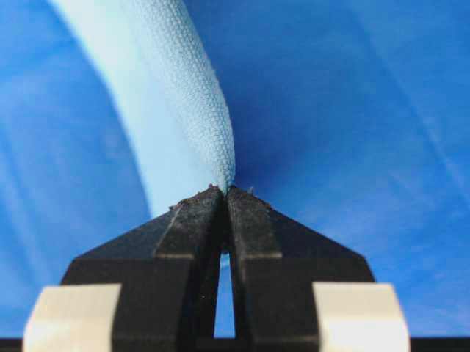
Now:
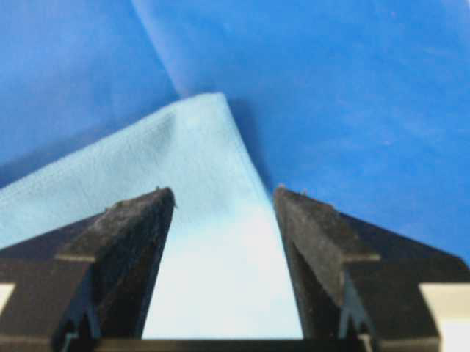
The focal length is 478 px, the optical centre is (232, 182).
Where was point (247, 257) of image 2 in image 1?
out of view
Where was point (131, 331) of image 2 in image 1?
on the gripper
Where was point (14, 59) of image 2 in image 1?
out of view
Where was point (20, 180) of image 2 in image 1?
out of view
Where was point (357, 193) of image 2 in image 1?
out of view
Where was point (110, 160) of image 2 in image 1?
out of view
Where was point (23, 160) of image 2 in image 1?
out of view
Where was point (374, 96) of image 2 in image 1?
out of view
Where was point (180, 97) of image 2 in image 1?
out of view
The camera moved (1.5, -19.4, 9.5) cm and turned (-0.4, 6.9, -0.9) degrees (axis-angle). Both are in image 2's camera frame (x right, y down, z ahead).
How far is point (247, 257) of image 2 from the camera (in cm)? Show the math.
Same point in image 1: out of view, so can't triangulate
Depth by eye ≈ 23.9 cm
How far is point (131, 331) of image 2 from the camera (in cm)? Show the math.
Same point in image 1: it moves with the camera, so can't triangulate
Depth by eye ≈ 13.0 cm
